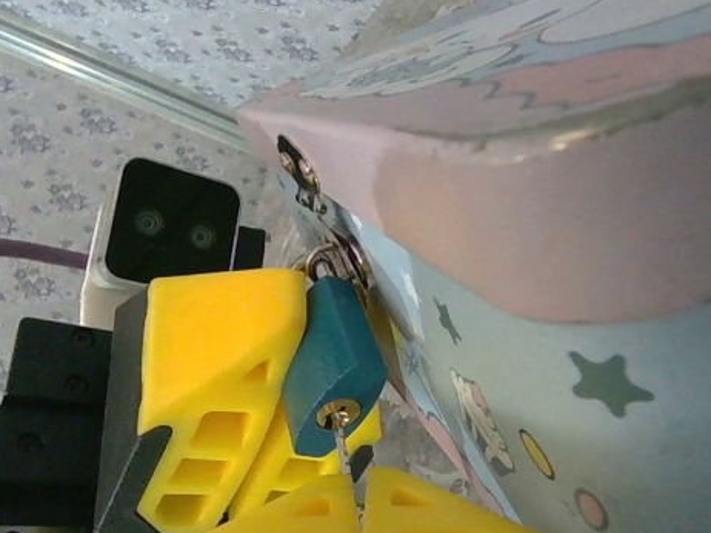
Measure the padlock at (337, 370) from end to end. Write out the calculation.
Real span ~ 3.2 cm
Opposite edges: (315, 457), (358, 294)
Apparent span = sqrt((358 - 315)**2 + (457 - 294)**2) = 169 px
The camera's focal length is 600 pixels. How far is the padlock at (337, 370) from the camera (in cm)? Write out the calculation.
Distance = focal length * real span / apparent span = 600 * 3.2 / 169 = 11.4 cm
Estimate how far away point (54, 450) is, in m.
0.153
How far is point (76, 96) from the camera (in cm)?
79.3
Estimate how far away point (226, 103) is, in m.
0.856
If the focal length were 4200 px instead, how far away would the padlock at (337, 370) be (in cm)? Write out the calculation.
Distance = focal length * real span / apparent span = 4200 * 3.2 / 169 = 79.5 cm
